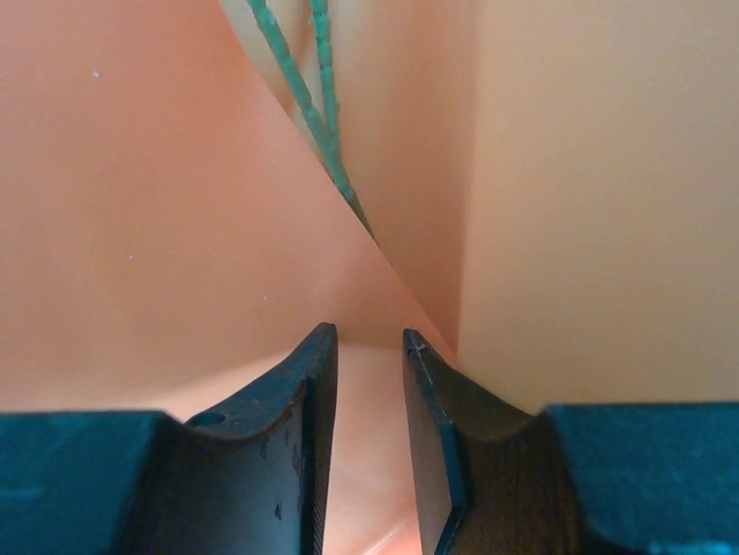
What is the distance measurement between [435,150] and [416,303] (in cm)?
5.6

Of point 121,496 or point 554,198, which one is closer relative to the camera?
point 121,496

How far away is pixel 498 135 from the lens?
0.160 meters

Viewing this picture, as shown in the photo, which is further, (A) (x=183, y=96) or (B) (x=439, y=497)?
(A) (x=183, y=96)

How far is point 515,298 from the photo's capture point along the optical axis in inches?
6.51

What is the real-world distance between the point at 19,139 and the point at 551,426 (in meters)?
0.172

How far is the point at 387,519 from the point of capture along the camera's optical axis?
0.559 ft

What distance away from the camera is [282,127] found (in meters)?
0.156

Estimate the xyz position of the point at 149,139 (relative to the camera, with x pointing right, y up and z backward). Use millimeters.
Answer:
(-72, 46, -150)

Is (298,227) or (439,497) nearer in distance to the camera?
(439,497)

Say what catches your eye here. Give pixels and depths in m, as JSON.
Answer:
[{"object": "paper", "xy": [139, 208], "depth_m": 0.152}]

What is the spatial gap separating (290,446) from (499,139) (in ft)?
0.439

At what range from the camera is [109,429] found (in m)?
0.033

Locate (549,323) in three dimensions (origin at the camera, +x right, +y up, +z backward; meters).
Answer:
(0.066, -0.016, -0.163)

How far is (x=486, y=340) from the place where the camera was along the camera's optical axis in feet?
0.551

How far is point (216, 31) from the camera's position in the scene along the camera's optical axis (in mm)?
148

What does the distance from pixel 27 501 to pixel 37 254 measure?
0.481 feet

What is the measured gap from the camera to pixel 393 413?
0.166m
